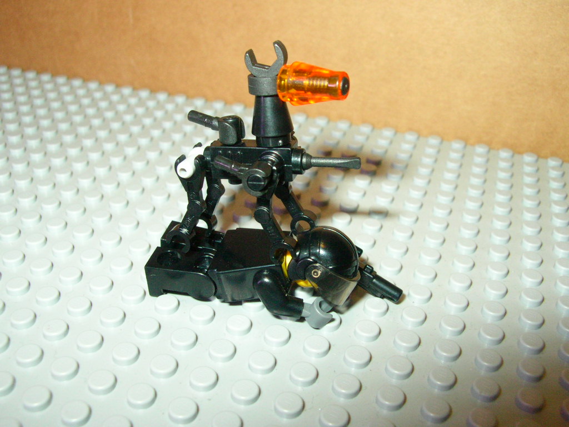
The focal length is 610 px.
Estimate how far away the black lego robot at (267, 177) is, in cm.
11.8
